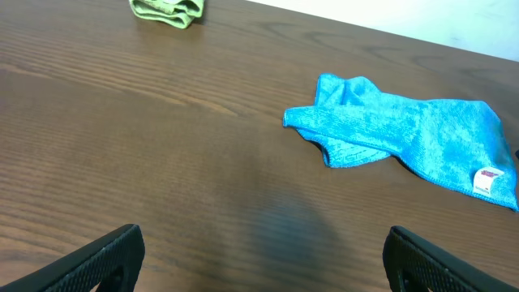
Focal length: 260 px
In the camera frame (x forward, y left, z up), what are the coordinates of the small white tag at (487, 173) if the origin is placed at the point where the gripper's fingertips meet? Use millimetres.

205, -262, 2

